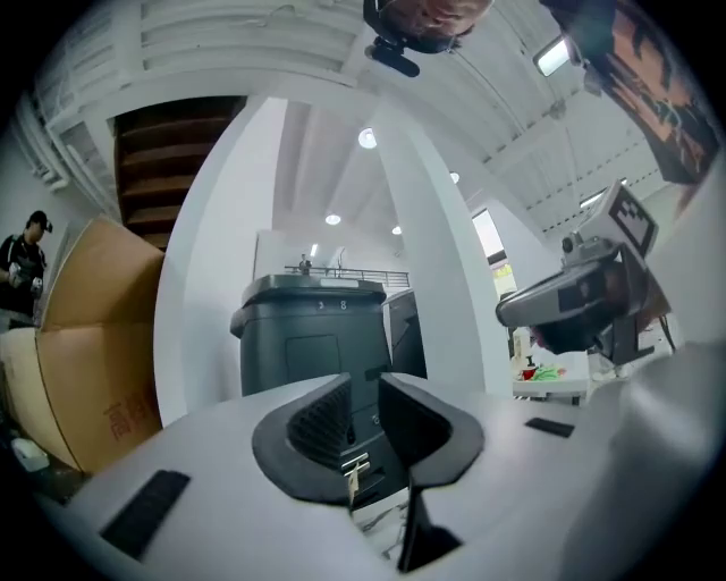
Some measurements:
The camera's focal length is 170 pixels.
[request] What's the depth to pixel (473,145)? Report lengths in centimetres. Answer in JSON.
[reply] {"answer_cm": 140.9}
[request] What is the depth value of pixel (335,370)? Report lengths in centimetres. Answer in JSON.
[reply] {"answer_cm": 50.0}
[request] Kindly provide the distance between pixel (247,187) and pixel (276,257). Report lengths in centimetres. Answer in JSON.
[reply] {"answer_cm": 81.3}
